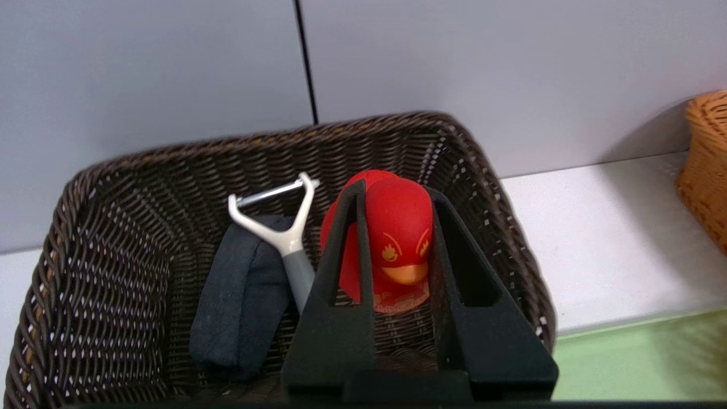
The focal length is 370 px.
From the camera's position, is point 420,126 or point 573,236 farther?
point 573,236

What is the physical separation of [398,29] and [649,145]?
12.81 inches

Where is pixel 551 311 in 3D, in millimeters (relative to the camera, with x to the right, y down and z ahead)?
(106, 59, 205)

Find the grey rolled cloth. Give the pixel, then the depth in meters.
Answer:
[238,307], 0.244 meters

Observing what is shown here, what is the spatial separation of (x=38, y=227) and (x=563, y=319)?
468mm

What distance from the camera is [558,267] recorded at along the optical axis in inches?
12.97

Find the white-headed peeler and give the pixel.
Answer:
(283,226)

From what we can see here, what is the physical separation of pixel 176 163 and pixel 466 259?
247 millimetres

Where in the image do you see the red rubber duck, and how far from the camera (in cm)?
(398,226), 9.6 cm

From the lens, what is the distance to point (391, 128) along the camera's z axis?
279 millimetres

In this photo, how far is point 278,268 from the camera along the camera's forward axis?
10.63 inches

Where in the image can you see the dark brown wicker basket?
(85, 188)

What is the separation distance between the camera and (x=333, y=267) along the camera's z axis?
3.37 inches

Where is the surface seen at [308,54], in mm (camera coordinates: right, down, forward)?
(-35, -99, 236)

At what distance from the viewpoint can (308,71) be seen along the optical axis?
24.7cm

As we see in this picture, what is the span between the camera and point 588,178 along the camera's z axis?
0.39 m

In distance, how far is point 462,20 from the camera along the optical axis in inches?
9.25

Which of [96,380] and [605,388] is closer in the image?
[96,380]

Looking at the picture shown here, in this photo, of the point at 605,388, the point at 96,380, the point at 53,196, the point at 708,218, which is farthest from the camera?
the point at 708,218

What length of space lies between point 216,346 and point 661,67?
40.2 cm

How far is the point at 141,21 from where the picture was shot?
0.661 feet
